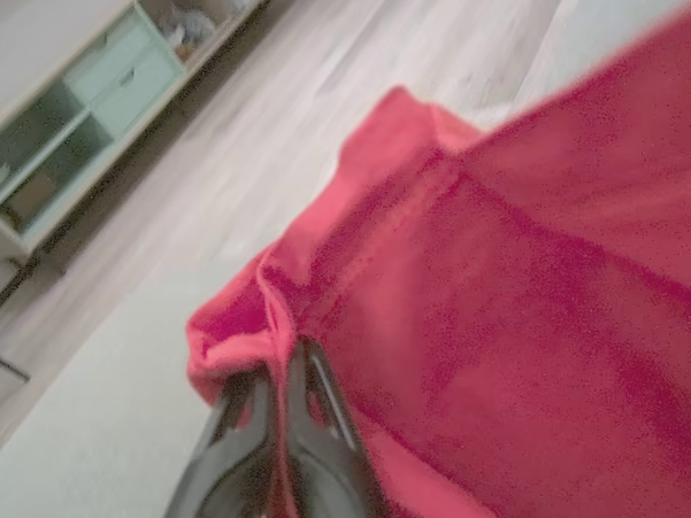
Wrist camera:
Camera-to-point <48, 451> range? ~1.4 feet
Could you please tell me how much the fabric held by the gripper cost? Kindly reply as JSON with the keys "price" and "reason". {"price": null, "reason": "I can't tell the price of the fabric from a photo."}
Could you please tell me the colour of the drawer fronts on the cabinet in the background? Pale mint green
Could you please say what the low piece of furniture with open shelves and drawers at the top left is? A low cabinet
